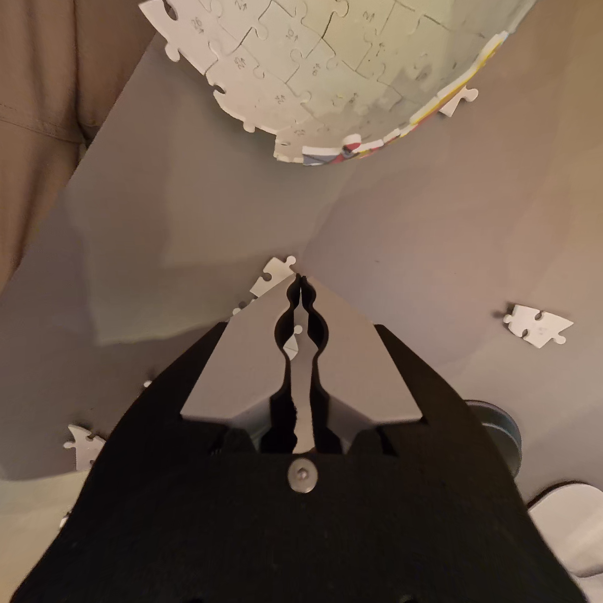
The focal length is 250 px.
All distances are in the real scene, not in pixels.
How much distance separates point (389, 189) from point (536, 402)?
18.7 cm

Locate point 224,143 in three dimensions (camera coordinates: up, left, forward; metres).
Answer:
(0.089, 0.043, 0.142)

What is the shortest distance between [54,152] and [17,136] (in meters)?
0.019

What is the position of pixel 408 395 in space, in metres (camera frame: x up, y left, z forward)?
(-0.026, -0.029, 0.070)

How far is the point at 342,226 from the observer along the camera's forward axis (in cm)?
15.4

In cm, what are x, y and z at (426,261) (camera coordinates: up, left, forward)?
(2.5, -7.9, 16.0)

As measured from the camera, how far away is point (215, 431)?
2.40 inches

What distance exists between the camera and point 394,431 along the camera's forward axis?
2.42 inches

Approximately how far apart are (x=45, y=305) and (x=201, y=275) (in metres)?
0.103

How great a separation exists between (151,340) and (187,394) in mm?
122

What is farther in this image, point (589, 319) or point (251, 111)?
point (589, 319)

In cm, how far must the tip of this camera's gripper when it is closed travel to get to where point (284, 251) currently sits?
2.0

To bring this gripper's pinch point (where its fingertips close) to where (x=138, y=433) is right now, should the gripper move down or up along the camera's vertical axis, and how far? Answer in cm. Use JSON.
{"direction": "down", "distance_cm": 4.6}

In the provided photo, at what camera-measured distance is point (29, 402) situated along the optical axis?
0.178 meters

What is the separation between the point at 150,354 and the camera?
0.172 m

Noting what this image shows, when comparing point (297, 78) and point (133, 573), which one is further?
point (297, 78)

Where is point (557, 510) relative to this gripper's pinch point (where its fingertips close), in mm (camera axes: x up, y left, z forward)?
(-184, -206, 52)

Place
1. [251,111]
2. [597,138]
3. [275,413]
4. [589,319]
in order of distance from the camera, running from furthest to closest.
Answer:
1. [589,319]
2. [597,138]
3. [251,111]
4. [275,413]

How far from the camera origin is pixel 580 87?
0.137 m

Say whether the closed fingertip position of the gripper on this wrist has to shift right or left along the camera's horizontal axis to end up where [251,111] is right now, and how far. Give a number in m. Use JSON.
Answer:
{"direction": "left", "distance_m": 0.025}

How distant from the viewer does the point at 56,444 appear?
187 mm

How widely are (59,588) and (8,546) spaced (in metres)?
0.312

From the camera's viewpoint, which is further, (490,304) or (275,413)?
(490,304)

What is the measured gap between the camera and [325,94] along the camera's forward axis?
5.15 inches

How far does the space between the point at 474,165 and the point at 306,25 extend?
4.54 inches

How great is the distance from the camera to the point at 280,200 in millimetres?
150

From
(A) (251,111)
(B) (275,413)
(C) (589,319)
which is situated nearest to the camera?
(B) (275,413)
